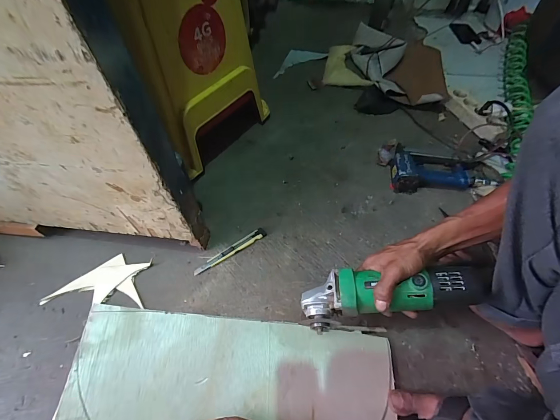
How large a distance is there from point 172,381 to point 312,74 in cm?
96.2

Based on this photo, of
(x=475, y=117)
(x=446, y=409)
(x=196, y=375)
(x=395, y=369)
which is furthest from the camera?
(x=475, y=117)

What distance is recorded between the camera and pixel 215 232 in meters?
0.632

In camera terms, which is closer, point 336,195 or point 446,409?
point 446,409

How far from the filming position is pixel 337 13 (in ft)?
4.539

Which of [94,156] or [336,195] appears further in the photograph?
[336,195]

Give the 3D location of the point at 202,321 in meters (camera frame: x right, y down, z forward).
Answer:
(-0.102, 0.146, 0.393)

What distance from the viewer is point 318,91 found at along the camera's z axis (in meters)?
0.933

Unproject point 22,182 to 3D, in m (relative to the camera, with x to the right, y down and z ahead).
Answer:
(-0.402, -0.043, 0.467)

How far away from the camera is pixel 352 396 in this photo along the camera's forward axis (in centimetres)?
43.3

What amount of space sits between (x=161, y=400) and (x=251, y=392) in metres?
0.109

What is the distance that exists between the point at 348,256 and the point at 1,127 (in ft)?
1.883

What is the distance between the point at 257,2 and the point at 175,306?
1.192m

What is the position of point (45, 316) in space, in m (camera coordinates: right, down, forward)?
(-0.421, 0.190, 0.535)

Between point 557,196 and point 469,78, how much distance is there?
924 millimetres

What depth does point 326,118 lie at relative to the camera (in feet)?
2.813

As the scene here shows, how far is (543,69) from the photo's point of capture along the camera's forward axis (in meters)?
0.771

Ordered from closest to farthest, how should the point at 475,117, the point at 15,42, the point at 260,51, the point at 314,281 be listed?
1. the point at 15,42
2. the point at 314,281
3. the point at 475,117
4. the point at 260,51

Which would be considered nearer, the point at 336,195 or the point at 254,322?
the point at 254,322

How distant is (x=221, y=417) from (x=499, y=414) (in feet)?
1.067

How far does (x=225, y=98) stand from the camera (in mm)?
672

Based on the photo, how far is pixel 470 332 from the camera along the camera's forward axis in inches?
20.55

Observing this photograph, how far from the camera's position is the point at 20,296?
0.555m
